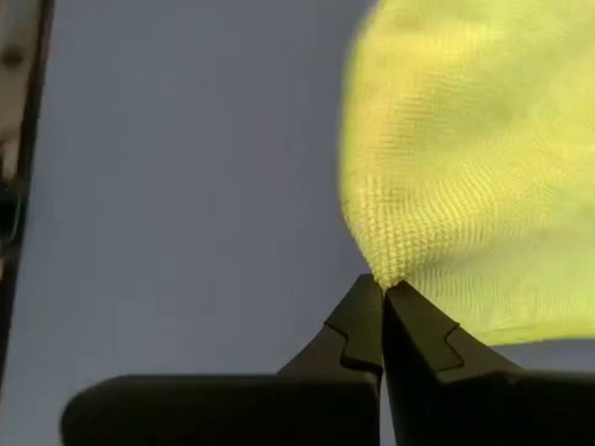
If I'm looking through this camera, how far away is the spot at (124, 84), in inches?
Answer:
15.9
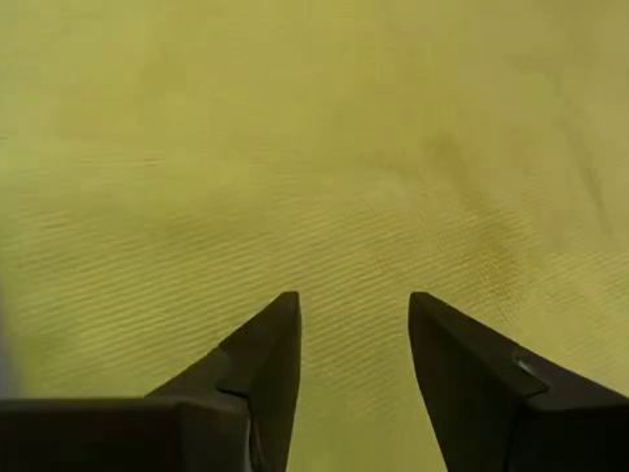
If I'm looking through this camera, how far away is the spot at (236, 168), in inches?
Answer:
5.4
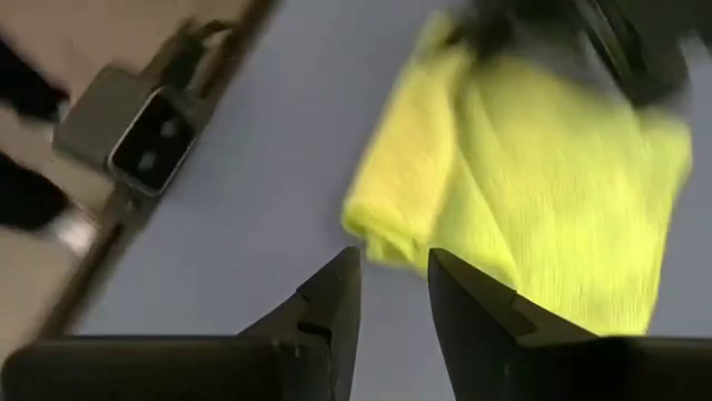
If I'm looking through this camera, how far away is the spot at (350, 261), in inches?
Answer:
3.6
